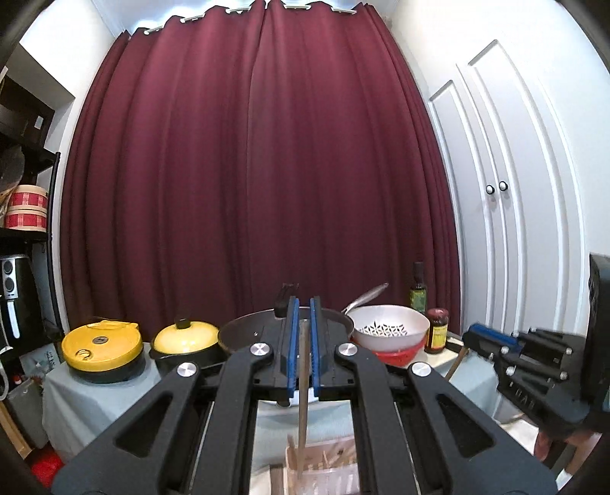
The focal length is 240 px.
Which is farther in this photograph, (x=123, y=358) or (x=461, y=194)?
(x=461, y=194)

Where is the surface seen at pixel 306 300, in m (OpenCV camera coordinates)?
(0.004, 0.214, 0.910)

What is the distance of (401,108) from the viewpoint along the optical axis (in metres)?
0.816

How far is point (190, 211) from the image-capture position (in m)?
0.817

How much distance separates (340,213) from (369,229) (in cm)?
14.4

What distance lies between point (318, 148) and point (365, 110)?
322 mm

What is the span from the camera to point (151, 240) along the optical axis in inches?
31.52

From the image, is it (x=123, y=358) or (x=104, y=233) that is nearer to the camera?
(x=123, y=358)

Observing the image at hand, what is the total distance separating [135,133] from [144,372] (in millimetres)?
945

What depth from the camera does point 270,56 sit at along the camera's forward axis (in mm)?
804

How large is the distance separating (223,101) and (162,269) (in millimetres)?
754

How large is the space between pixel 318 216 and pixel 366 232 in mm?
210

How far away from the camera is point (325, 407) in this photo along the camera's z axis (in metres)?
0.440

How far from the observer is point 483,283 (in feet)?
2.437

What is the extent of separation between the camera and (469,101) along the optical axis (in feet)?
2.128

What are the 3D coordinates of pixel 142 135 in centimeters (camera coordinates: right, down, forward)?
(-70.5, -48.2, 75.0)

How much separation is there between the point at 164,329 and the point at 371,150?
1018mm

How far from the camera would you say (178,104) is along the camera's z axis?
2.609 feet

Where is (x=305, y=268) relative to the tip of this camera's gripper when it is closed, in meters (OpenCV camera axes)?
(0.002, 0.049, 0.778)

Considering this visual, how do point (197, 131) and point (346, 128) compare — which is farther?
point (346, 128)

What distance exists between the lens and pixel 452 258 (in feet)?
2.649

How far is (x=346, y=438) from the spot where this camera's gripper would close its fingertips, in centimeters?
34.3

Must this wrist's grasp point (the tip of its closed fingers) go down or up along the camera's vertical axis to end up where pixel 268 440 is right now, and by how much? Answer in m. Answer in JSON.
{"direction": "down", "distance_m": 0.372}

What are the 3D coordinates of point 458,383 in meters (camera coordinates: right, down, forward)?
(0.400, 0.356, 0.437)

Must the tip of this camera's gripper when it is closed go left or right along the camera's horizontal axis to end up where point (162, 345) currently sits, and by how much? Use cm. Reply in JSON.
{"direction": "left", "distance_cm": 34.1}
